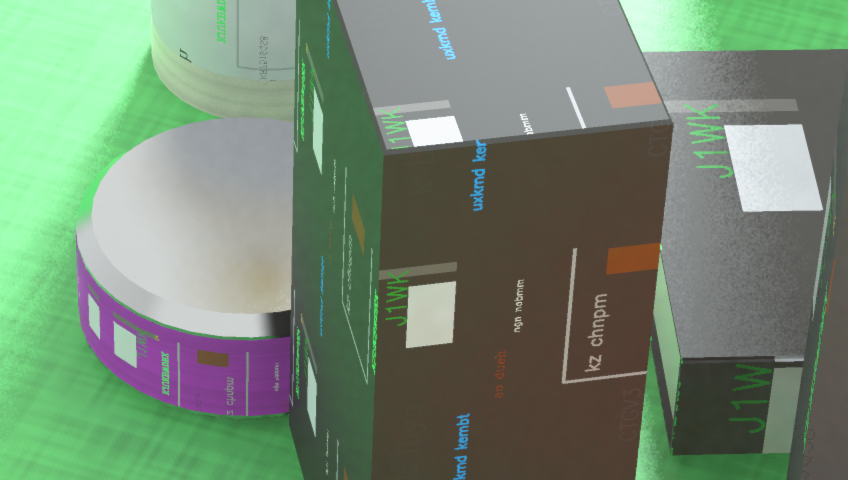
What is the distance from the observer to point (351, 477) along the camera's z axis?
769 mm

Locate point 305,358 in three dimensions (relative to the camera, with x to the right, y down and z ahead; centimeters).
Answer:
(-2.8, 2.8, 81.6)

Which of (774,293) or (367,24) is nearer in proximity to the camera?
(367,24)

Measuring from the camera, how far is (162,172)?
875mm

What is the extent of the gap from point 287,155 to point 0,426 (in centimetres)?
10.2

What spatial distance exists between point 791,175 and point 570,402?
16.8 centimetres

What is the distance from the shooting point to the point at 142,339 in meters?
0.84

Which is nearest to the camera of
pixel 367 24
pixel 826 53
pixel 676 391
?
pixel 367 24

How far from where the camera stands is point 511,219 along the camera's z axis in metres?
0.70

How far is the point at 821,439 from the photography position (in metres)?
0.76

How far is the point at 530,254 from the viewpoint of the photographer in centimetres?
71.2

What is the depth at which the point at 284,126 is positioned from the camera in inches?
35.08

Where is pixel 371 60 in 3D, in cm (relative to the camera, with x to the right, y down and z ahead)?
(-1.1, -3.7, 70.8)

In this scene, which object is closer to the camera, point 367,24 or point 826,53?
point 367,24

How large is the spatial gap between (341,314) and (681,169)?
160mm

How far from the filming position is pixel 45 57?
3.173 feet

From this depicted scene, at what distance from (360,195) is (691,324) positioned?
15.1cm

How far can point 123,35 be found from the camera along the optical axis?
0.98 m

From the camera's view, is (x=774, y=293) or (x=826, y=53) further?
(x=826, y=53)

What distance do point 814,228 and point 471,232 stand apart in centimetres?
19.1

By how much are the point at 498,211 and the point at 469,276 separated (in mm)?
18

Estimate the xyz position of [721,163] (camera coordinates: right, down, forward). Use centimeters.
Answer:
(7.7, -2.0, 89.1)

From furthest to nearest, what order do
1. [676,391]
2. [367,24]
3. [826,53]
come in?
[826,53] → [676,391] → [367,24]
